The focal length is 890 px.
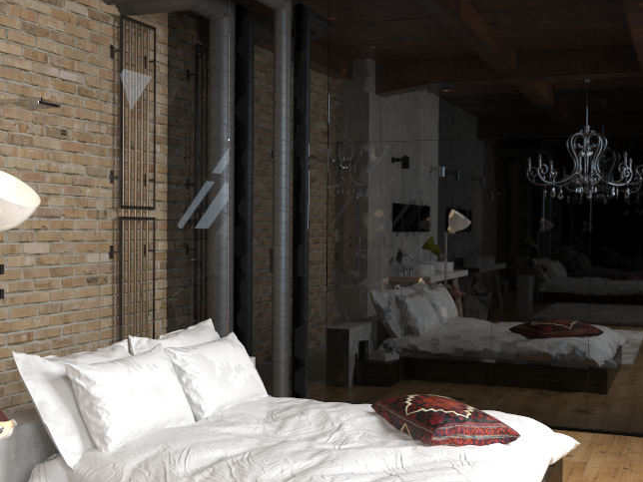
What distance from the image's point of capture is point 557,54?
602 centimetres

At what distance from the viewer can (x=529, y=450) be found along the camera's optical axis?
403cm

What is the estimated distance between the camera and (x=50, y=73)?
431 centimetres

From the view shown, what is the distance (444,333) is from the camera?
634 centimetres

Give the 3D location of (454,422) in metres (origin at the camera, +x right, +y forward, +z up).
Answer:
(0.60, 3.94, -0.81)

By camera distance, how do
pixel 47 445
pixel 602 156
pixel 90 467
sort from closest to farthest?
pixel 90 467 → pixel 47 445 → pixel 602 156

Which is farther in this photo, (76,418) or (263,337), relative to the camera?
(263,337)

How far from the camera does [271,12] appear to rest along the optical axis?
6840mm

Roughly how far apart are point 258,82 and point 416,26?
132 centimetres

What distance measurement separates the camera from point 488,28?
6196mm

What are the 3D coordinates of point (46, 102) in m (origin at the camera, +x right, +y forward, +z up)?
(-1.32, 4.29, 0.67)

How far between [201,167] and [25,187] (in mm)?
2264

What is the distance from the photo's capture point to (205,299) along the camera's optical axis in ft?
18.8

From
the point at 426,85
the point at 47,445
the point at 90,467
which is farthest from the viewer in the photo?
the point at 426,85

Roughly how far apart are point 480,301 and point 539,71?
1.65 meters

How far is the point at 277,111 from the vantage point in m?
6.56

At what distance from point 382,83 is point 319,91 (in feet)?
1.67

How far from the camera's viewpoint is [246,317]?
22.8 ft

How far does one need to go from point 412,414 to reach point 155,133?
2.25 m

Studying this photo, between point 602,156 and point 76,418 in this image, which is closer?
point 76,418

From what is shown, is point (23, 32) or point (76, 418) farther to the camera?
point (23, 32)

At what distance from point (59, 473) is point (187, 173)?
7.42 feet

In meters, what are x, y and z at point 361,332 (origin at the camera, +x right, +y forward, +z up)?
(0.30, 6.58, -0.68)
